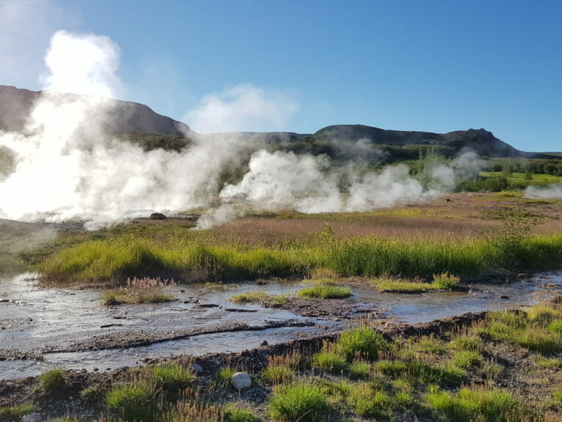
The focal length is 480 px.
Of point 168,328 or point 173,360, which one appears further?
point 168,328

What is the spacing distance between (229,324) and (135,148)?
62670 millimetres

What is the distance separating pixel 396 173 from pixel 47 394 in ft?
246

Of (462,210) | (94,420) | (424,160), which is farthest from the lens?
(424,160)

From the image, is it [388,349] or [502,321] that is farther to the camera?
[502,321]

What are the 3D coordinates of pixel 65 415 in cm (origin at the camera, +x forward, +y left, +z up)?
(655, 297, -282)

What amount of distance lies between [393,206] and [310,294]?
132 ft

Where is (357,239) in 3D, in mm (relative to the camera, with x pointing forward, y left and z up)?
(21652, -3374, -1280)

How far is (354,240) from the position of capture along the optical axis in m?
21.5

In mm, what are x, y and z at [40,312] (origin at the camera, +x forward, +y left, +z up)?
(12466, 6319, -2665)

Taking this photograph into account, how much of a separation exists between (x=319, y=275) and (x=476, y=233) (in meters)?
14.1

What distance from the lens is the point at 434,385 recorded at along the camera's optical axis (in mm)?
7878

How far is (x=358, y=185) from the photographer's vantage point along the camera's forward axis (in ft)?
228

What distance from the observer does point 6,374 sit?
26.7 feet

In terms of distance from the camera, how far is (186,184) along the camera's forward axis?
2201 inches

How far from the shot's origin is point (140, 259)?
17.9 metres

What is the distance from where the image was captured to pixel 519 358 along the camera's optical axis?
9538 mm

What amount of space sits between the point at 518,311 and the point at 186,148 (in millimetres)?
66823

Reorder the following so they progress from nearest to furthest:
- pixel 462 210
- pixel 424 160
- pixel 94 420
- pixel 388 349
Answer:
pixel 94 420 < pixel 388 349 < pixel 462 210 < pixel 424 160

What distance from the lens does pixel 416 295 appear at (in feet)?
51.4

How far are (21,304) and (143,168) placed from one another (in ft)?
142

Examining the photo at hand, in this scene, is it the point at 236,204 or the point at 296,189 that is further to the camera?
the point at 296,189

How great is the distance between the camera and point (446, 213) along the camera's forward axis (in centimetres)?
4590
